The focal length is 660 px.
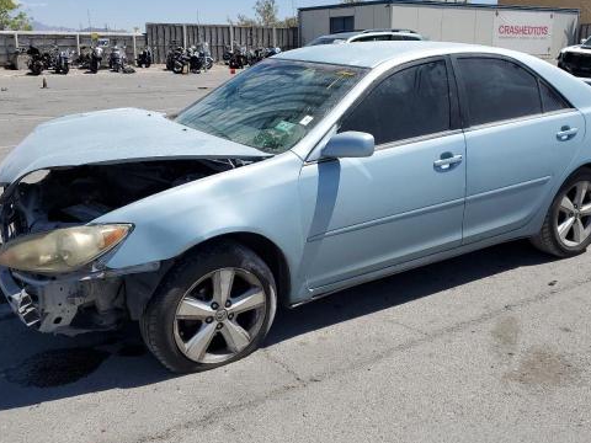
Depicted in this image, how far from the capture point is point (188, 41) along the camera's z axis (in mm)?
36556

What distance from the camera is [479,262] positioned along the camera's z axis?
5147 mm

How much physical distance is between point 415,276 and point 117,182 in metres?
2.22

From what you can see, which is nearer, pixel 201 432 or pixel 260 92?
pixel 201 432

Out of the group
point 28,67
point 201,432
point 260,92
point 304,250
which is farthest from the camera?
point 28,67

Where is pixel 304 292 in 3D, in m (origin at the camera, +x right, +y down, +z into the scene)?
(0.05, 0.40, 3.79)

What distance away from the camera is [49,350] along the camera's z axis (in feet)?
12.7

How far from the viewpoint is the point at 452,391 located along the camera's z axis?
335 cm

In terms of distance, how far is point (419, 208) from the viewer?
4029mm

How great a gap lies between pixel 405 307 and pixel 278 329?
2.89 ft

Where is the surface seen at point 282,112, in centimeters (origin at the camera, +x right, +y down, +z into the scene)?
(-8, -66, 400)

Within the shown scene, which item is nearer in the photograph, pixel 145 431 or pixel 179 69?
pixel 145 431

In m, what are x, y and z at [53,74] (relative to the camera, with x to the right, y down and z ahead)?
(-10.35, -6.31, 28.59)

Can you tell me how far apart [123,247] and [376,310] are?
1.82 metres

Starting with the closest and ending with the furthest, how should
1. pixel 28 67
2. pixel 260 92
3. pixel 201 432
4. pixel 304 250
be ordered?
pixel 201 432 → pixel 304 250 → pixel 260 92 → pixel 28 67

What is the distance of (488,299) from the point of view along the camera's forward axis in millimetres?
4458

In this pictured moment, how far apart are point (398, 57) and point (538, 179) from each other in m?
1.40

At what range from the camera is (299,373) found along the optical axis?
140 inches

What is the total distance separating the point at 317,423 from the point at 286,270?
897mm

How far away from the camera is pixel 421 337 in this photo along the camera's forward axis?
12.9 feet

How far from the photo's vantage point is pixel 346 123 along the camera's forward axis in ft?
12.4

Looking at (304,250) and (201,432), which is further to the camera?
(304,250)

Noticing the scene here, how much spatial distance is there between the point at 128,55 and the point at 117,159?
32.7 m
